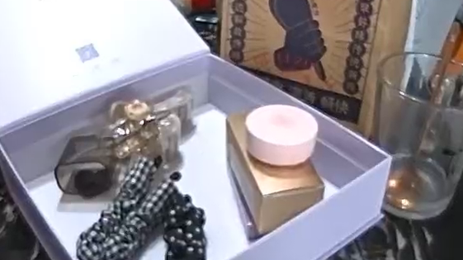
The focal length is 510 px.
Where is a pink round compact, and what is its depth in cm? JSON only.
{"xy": [281, 131], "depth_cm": 33.9}
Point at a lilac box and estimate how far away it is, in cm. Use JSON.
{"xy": [56, 23], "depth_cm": 44.7}
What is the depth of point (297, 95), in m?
0.458
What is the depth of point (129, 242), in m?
0.340
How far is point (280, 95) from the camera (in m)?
0.427
